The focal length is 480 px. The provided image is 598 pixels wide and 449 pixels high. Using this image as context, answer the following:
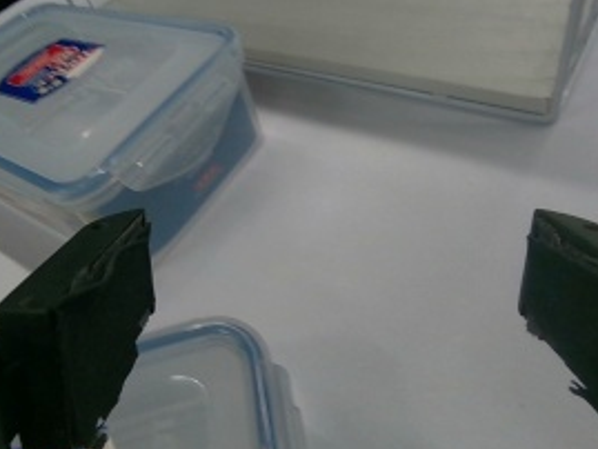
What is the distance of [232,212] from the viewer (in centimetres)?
25.6

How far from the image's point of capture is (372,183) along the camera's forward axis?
247 mm

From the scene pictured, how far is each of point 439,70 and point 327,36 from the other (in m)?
0.084

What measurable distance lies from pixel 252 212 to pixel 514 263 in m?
0.127

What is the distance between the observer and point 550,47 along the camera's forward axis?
10.17 inches

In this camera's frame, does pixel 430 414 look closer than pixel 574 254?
No

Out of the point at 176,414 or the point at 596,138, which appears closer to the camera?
the point at 176,414

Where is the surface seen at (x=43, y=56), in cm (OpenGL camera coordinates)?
(-14.2, 9.3, -26.3)

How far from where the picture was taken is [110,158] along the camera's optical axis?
20.0 cm

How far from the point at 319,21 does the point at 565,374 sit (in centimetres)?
26.1

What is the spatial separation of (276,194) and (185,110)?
6.7 centimetres

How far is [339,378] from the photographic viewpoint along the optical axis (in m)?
0.189

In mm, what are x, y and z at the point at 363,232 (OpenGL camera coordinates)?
(30, -4, -229)

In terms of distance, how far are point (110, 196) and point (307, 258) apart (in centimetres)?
9.2

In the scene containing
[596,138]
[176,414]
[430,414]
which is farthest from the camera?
[596,138]

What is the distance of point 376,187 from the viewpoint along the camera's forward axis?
0.245 metres

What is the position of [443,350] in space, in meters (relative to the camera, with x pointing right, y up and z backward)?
(0.055, -0.048, -0.187)

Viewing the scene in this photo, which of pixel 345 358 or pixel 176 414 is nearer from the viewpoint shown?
pixel 176 414

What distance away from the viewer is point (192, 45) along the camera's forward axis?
9.32 inches

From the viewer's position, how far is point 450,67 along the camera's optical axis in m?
0.267

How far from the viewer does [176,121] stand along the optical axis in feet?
0.705

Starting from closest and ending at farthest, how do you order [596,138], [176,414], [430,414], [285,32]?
[176,414], [430,414], [596,138], [285,32]
